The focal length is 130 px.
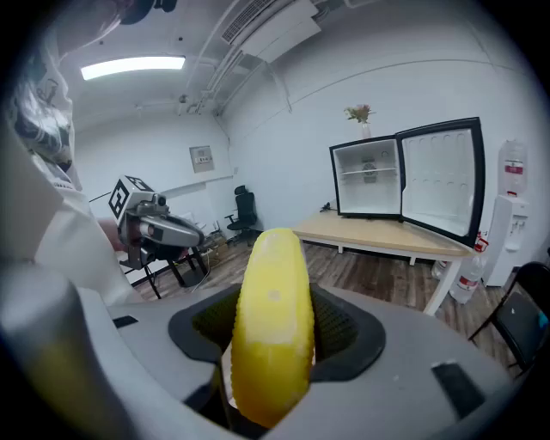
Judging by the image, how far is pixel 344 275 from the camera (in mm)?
1278

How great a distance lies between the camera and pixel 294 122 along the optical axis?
1.565 meters

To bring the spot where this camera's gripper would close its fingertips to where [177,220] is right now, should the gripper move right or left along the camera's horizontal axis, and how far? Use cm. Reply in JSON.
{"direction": "left", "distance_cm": 18.5}

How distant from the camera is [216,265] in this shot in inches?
81.65

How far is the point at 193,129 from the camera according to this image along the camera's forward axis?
2.209 m

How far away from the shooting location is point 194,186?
7.896 feet

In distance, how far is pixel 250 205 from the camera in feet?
9.178

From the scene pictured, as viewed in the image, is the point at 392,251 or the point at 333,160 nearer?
the point at 392,251

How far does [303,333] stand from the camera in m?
0.075

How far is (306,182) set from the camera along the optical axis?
179.4 centimetres

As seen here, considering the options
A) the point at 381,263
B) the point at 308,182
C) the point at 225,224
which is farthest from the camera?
the point at 225,224

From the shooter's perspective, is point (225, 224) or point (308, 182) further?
point (225, 224)

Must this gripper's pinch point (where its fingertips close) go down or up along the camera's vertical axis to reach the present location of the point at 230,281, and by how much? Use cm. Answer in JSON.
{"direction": "down", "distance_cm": 75.5}

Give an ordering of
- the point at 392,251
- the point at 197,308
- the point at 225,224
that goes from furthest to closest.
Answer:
the point at 225,224, the point at 392,251, the point at 197,308

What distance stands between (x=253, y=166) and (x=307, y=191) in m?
1.251

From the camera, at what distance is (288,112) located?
1555 millimetres

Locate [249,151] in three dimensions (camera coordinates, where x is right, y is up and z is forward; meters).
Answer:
(-0.514, 1.375, 2.371)

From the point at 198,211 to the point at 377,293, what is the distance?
3123 mm

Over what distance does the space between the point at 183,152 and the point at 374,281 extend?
3.679 m

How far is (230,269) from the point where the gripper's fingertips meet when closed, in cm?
202.5

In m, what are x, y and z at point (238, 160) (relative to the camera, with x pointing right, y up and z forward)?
(-0.835, 1.366, 2.707)

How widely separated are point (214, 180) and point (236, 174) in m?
0.541

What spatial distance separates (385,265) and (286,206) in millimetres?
1660

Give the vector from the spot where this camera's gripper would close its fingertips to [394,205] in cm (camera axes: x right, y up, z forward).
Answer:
(76.6, 15.0, 54.8)

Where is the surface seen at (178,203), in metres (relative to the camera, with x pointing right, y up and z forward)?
(-1.918, 0.350, 2.204)

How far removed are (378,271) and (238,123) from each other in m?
3.433

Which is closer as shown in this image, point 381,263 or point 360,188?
point 360,188
